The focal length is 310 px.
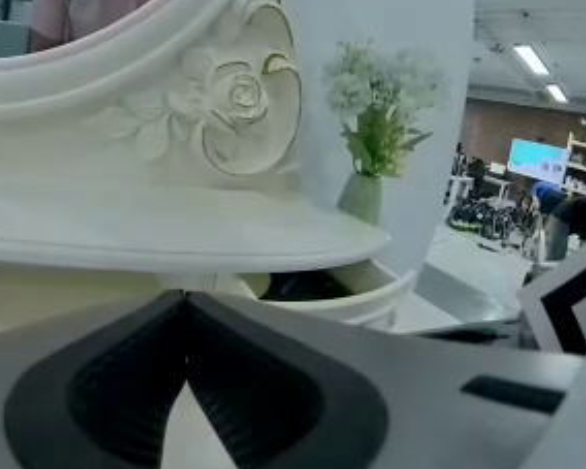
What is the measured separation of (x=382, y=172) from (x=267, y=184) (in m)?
0.129

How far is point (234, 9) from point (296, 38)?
0.110 m

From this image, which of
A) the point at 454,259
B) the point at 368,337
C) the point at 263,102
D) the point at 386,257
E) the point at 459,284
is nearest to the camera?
the point at 368,337

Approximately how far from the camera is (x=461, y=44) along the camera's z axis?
63.5 centimetres

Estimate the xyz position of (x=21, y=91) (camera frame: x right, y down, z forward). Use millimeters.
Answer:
(-197, -96, 154)

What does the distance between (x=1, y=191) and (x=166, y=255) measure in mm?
144

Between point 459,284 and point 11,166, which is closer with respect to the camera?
point 11,166

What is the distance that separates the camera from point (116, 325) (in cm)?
8.2

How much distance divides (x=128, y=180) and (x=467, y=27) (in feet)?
2.677

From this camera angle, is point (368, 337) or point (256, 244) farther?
point (256, 244)

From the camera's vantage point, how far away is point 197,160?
28.4 centimetres

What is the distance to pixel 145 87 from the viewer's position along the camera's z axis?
0.225 m

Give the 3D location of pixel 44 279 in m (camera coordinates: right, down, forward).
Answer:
(-0.205, 0.053, 0.219)

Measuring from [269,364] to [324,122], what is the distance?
0.381 meters

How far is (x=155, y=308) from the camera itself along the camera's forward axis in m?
0.098

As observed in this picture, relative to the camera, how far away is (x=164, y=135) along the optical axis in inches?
9.99

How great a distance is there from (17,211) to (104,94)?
0.396ft

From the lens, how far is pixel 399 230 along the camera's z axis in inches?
26.69

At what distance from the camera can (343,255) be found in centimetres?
24.6

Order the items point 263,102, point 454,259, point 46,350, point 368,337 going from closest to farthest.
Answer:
point 46,350, point 368,337, point 263,102, point 454,259

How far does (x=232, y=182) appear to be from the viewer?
1.044 ft

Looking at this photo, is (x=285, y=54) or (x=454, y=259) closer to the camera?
(x=285, y=54)

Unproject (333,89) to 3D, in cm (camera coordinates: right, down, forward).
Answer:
(4.4, -13.3, 28.2)
